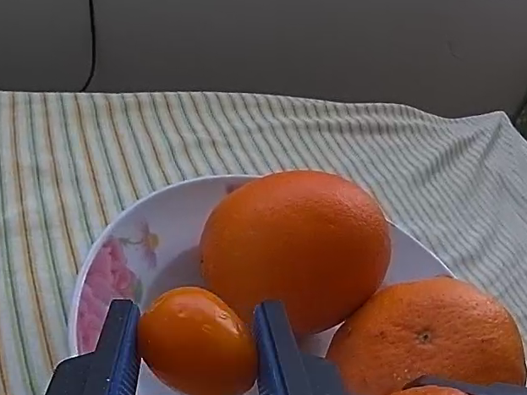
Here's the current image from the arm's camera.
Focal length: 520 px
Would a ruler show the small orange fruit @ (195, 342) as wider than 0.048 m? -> No.
